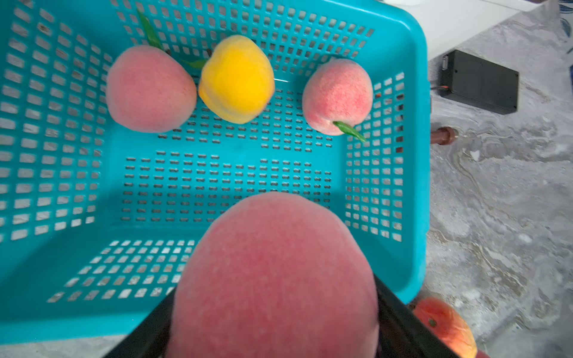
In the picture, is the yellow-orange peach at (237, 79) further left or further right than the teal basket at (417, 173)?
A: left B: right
A
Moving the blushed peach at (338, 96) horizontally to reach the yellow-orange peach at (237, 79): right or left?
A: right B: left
B
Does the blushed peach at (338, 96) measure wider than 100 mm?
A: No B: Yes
A
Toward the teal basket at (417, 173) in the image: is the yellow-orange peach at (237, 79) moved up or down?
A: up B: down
B
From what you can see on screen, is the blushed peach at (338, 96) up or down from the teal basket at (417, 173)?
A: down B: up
B
